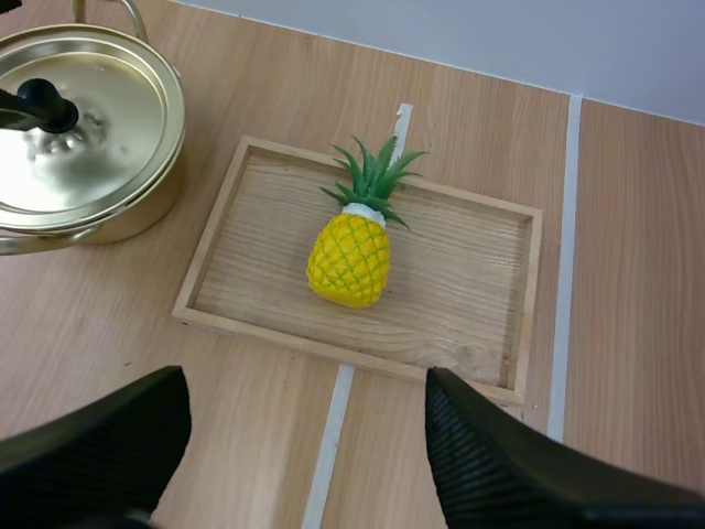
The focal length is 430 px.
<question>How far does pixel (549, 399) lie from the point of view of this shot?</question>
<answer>329 millimetres</answer>
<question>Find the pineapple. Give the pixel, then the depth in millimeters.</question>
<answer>(349, 259), 284 millimetres</answer>
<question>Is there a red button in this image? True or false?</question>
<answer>false</answer>
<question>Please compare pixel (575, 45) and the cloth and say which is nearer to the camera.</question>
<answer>no cloth in view</answer>
